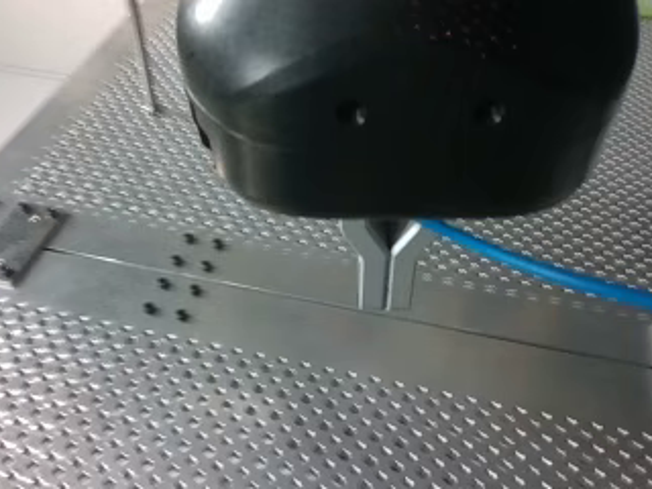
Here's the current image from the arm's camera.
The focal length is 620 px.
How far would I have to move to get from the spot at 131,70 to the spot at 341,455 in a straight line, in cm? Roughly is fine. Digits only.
59
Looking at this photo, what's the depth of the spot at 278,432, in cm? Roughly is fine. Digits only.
48
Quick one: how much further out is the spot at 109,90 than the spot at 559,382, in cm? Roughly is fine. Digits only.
27
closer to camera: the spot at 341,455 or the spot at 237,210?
spot at 341,455
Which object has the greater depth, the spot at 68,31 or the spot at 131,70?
spot at 68,31
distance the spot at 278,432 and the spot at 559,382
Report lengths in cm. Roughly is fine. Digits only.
24
